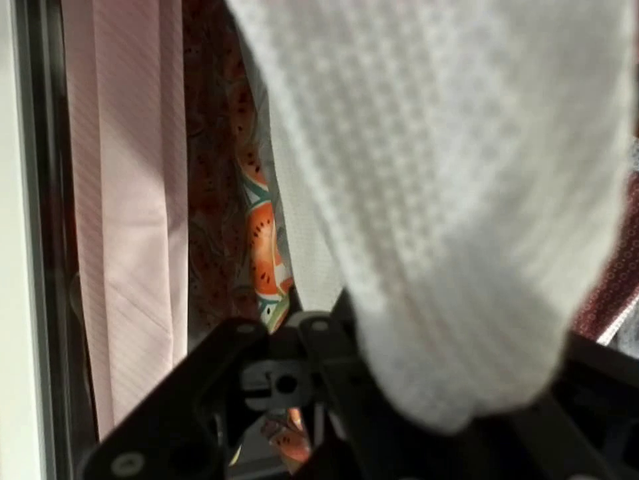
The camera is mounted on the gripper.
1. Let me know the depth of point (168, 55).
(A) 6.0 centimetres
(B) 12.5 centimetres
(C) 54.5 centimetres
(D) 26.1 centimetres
D
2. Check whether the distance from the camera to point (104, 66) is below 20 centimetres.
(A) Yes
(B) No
B
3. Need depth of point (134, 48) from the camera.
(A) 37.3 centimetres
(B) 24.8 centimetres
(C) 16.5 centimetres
B
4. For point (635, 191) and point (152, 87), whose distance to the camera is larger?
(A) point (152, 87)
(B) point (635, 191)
B
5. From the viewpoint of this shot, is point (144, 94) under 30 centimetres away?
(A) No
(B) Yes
B
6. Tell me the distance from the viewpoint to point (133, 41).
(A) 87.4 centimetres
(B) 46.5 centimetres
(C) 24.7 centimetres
C
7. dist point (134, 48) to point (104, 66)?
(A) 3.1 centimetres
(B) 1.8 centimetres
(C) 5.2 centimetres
B
